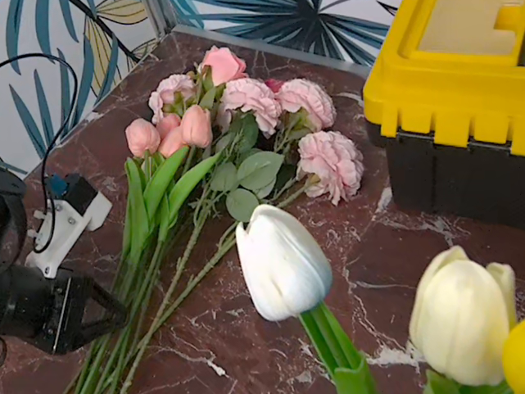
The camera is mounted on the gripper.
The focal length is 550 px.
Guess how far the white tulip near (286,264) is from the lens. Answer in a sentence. The camera is separated from the white tulip near (286,264) by 22.0 cm.
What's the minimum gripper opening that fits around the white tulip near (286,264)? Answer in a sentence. To grasp the white tulip near (286,264), the gripper must open about 3.2 cm.
